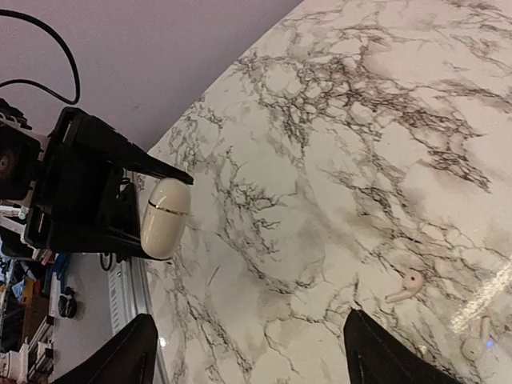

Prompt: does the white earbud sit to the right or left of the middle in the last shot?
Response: Right.

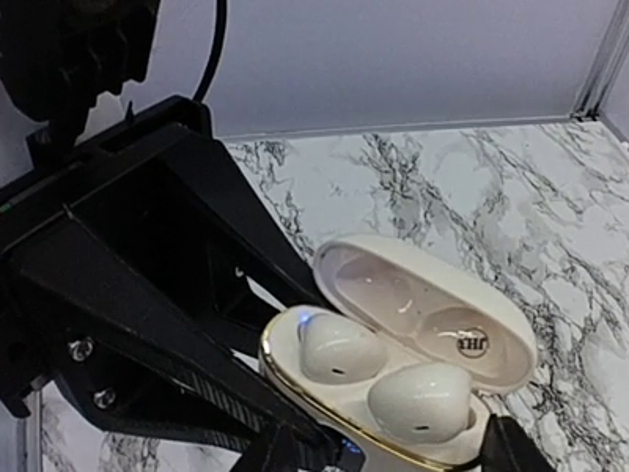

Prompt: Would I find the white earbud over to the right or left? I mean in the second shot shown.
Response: Right.

